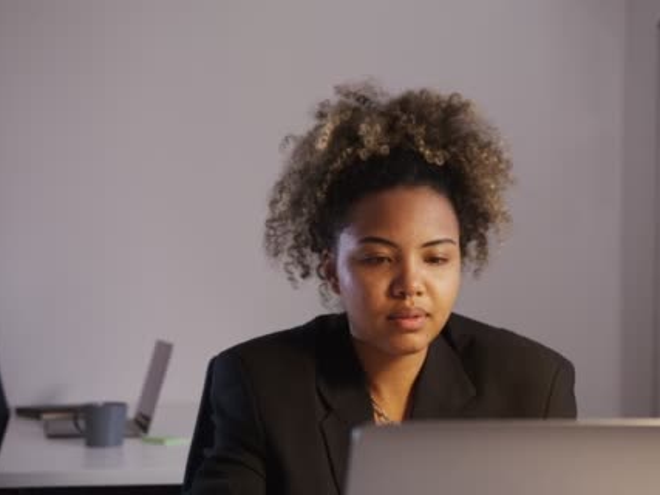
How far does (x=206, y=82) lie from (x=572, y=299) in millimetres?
1388

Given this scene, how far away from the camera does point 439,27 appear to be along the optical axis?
134 inches

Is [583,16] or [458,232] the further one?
[583,16]

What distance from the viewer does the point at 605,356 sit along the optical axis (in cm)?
349

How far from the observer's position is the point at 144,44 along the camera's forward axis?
324 cm

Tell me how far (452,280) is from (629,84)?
247cm

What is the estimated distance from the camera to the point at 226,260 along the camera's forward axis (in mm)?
3260

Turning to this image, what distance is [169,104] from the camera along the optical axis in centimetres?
325

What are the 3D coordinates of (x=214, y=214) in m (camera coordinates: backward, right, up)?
(-3.26, -0.36, 0.10)

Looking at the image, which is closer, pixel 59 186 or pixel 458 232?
pixel 458 232

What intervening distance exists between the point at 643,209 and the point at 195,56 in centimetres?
148

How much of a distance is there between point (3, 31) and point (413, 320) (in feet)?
7.83

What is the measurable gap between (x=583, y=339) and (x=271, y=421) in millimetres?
2432

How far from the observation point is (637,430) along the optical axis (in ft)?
2.05

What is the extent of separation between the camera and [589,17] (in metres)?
3.49

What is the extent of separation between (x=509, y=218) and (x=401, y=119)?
7.9 inches

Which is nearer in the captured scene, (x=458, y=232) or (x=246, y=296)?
(x=458, y=232)

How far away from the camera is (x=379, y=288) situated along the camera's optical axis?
117 centimetres

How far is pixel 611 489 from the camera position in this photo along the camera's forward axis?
0.63 m

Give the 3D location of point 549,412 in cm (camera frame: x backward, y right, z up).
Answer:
(-128, 27, -20)

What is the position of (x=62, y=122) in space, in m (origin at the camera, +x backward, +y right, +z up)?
(-3.20, -0.81, 0.37)
